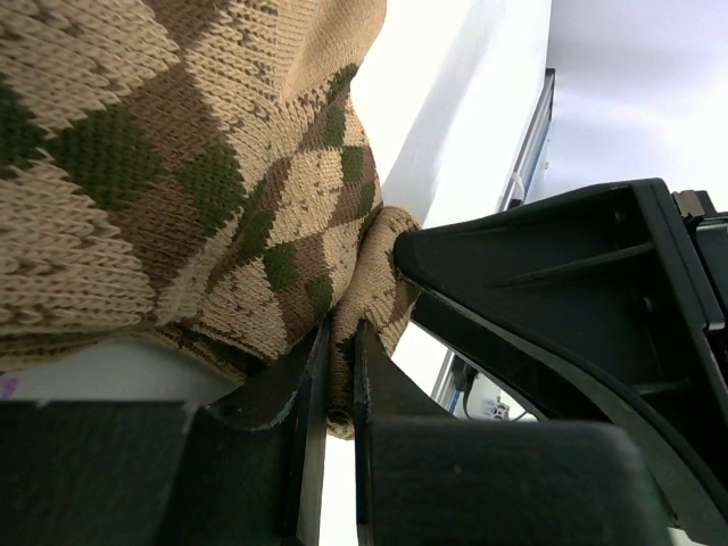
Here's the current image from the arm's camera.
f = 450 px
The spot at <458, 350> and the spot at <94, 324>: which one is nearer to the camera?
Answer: the spot at <94, 324>
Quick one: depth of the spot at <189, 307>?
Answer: approximately 0.092 meters
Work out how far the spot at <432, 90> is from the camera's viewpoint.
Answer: approximately 0.198 meters
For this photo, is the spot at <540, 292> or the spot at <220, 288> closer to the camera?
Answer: the spot at <220, 288>
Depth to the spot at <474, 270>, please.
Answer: approximately 0.146 meters
